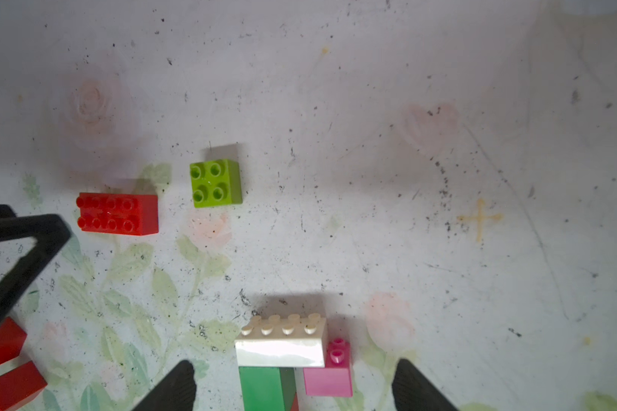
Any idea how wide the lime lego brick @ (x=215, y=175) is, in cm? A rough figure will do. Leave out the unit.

4

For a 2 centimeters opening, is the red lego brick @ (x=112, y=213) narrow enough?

No.

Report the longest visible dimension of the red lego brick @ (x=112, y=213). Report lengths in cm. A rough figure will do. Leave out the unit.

6

